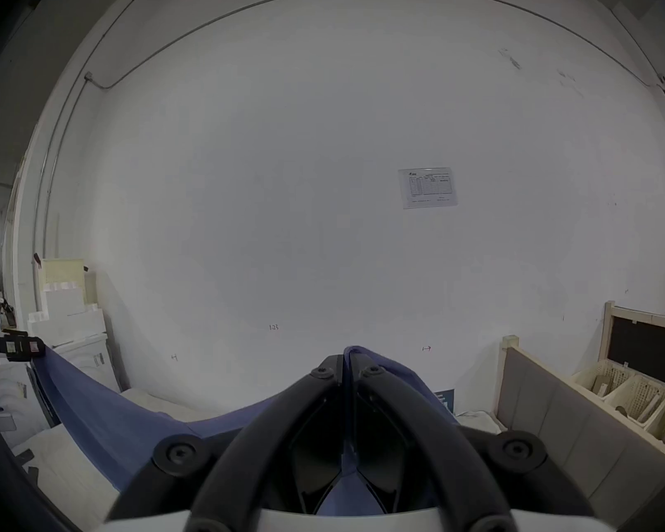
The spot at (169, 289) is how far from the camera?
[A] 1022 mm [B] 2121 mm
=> [A]
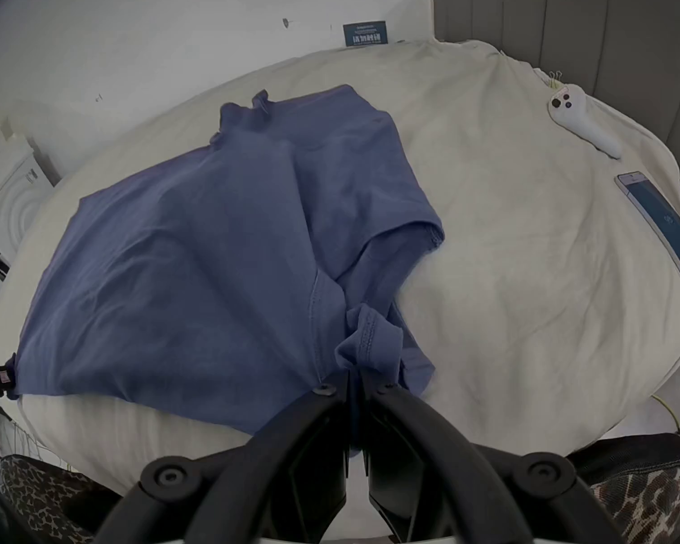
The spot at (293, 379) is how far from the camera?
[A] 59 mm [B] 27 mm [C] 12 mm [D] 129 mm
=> [D]
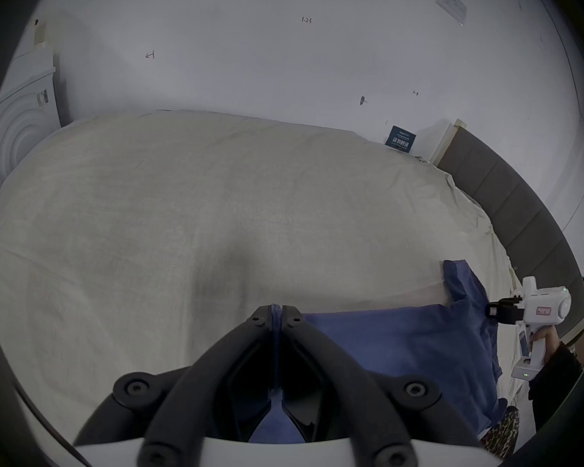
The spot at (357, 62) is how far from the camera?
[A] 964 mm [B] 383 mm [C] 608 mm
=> [C]
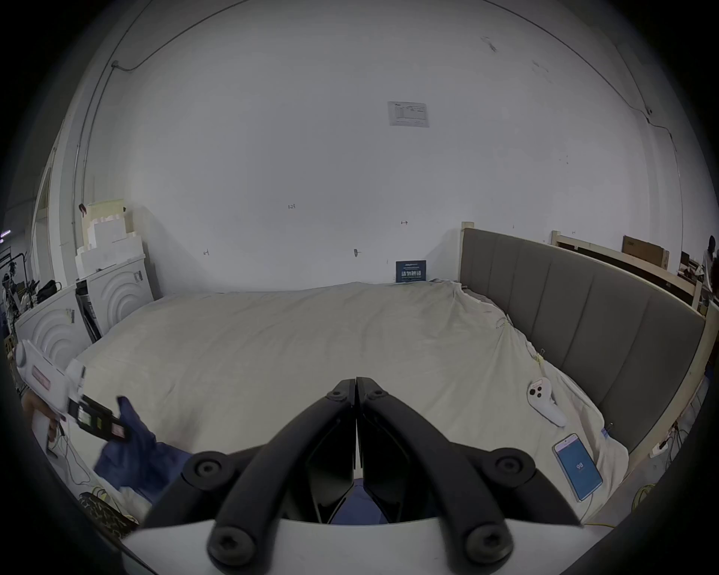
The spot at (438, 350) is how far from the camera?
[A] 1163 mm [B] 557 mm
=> [B]
